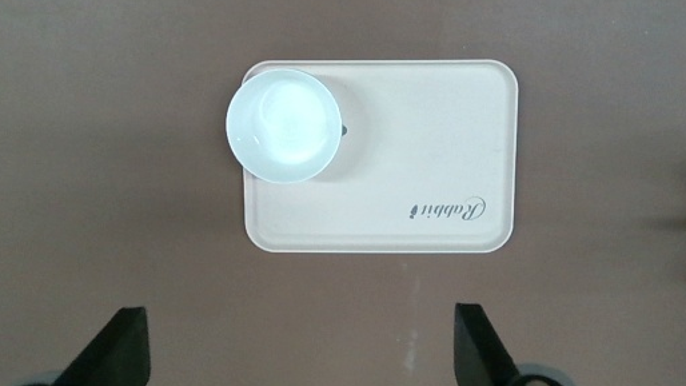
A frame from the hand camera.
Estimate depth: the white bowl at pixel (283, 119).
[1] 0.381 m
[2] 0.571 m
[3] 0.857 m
[2] 0.571 m

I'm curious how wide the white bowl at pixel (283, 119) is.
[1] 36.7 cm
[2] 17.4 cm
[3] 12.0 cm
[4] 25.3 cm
[3] 12.0 cm

